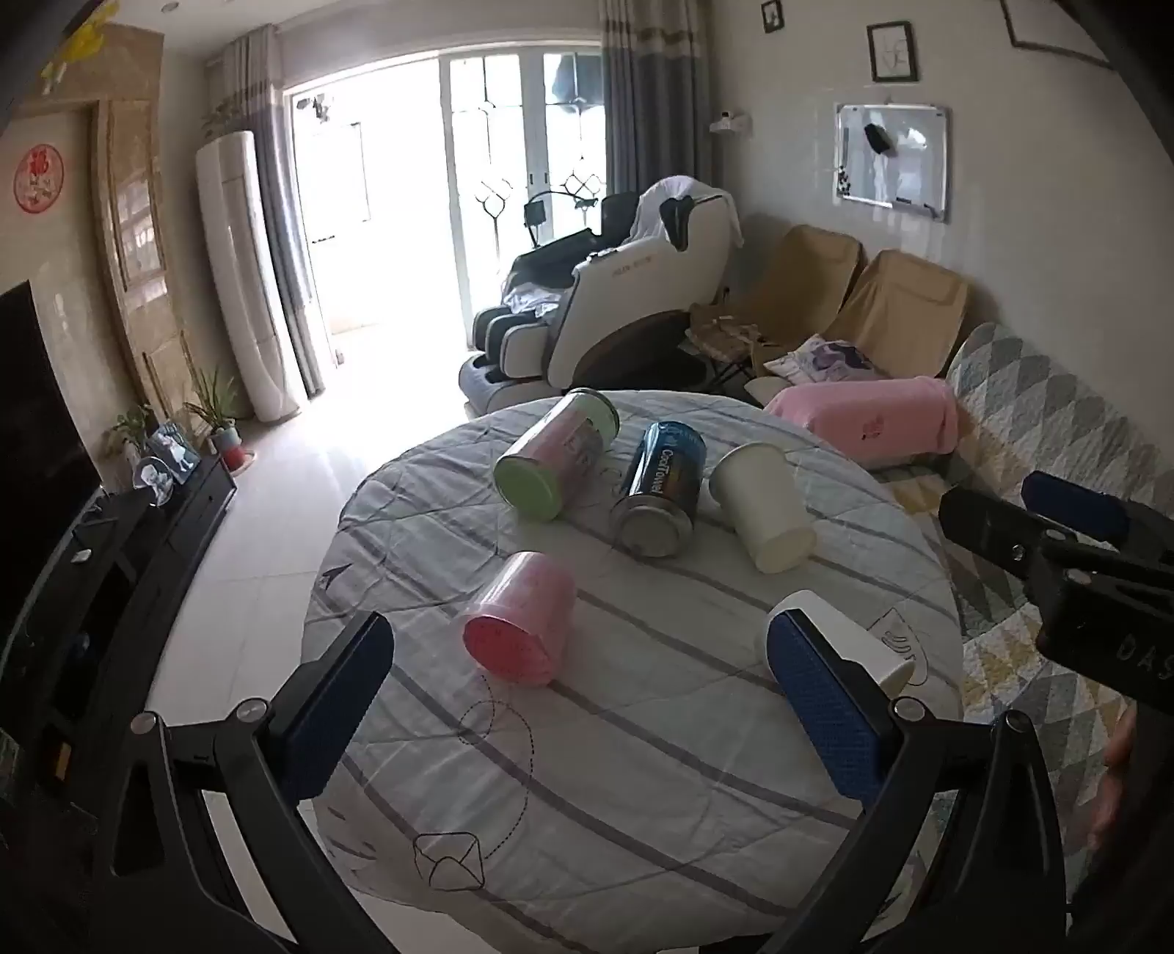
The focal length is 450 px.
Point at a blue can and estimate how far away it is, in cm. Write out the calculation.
Pixel: (654, 514)
Opposite edges: (625, 478), (697, 501)
Size in pixels = sqrt((697 - 625)^2 + (501 - 478)^2) = 76 px
Actual size ≈ 5.7 cm
Distance from the camera = focal length * actual size / size in pixels = 450 * 5.7 / 76 = 33.8 cm
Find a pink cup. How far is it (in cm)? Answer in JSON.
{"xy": [515, 624], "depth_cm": 23.1}
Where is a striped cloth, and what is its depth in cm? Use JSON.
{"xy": [654, 800], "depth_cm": 19.6}
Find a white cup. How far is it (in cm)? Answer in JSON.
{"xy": [752, 481], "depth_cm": 32.9}
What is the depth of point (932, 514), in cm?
81.6
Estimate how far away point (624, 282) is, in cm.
165.2
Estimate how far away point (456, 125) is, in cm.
199.8
